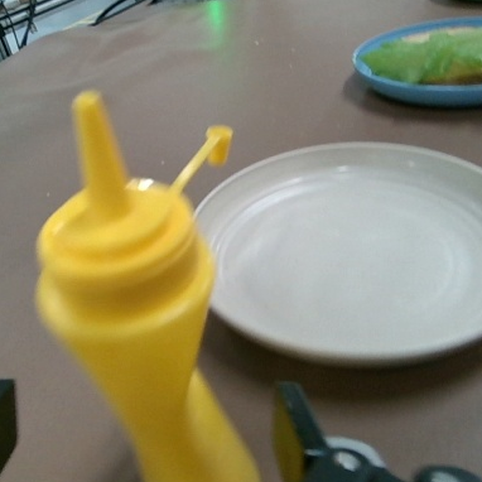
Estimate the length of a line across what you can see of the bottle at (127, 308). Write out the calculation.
True size ≈ 3.8 cm
Edge pixels: (41, 316), (208, 302)
Apparent size = sqrt((208 - 41)^2 + (316 - 302)^2) = 168 px
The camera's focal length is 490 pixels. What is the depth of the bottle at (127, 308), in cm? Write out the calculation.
Distance from the camera = focal length * true size / apparent size = 490 * 3.8 / 168 = 11.1 cm
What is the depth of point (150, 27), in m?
0.918
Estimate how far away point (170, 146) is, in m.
0.483
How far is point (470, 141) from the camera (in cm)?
38.4
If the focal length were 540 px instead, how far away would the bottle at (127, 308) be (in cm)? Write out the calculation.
Distance from the camera = focal length * true size / apparent size = 540 * 3.8 / 168 = 12.2 cm
